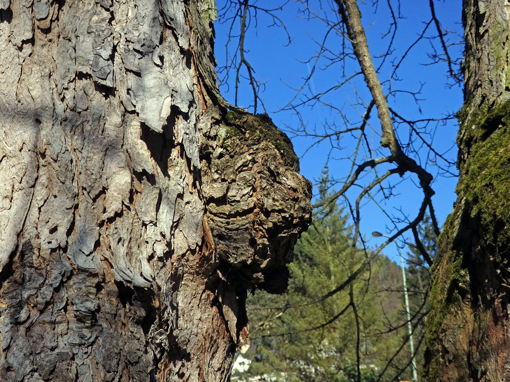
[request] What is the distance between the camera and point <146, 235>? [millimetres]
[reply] Depth: 1000 mm.
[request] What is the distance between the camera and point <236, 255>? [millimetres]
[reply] Depth: 1134 mm.
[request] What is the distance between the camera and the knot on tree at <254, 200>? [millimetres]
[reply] Depth: 1129 mm.
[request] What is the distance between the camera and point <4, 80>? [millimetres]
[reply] Depth: 950 mm.
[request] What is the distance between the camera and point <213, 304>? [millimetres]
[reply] Depth: 1133 mm.
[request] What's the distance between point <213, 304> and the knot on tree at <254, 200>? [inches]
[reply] About 8.7 in, straight-line.
